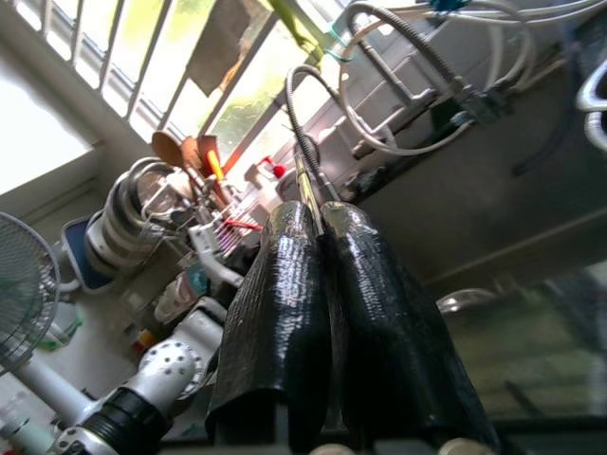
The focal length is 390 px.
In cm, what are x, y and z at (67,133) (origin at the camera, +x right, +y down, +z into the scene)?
(-77.9, -28.4, 123.4)

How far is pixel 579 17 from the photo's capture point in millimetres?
442

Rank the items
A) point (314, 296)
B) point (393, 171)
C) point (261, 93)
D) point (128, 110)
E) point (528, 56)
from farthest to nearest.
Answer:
point (128, 110), point (261, 93), point (393, 171), point (528, 56), point (314, 296)

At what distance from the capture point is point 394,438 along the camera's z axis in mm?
58

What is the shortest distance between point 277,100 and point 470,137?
420 millimetres

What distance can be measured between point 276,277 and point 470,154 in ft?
1.951

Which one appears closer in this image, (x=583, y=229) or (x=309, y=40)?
(x=583, y=229)

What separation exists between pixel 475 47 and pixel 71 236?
4.212 feet

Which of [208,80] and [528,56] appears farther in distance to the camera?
[208,80]

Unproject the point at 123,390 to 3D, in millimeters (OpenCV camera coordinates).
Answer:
(-157, 148, 324)

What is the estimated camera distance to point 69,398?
861 millimetres

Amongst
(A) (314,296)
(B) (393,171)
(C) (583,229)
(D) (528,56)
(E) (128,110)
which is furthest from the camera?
(E) (128,110)

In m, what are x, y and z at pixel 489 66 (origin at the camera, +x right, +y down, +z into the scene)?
(0.273, -0.225, 0.553)

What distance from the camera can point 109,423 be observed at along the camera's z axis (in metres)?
0.300

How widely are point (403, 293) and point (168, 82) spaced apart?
109.8 centimetres

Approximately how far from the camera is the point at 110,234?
3.517 ft

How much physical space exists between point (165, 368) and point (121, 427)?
0.181ft

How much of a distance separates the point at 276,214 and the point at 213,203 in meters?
0.875

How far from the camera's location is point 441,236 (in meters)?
0.689

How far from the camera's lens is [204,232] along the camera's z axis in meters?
0.415

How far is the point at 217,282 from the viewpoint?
39.4cm

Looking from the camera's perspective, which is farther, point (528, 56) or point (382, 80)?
point (382, 80)

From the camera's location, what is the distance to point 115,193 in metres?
1.009
